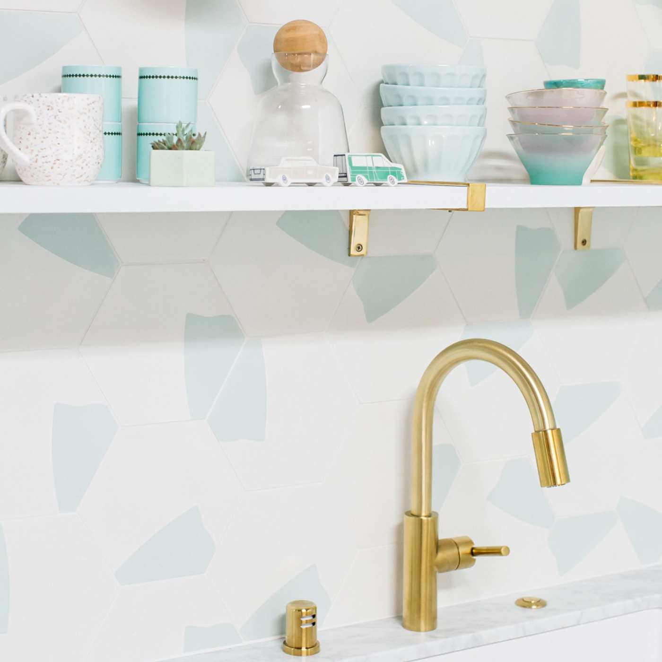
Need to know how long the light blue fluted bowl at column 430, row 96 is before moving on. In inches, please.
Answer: 5.6 inches.
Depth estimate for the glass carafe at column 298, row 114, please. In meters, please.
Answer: 1.866 meters.
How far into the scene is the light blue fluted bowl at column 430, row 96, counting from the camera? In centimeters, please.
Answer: 190.4 centimeters.
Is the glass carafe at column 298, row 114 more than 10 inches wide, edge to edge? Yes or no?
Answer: No.
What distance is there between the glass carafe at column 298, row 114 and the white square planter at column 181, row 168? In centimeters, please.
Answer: 23.6 centimeters.
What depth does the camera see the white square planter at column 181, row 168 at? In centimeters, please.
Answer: 169.6 centimeters.
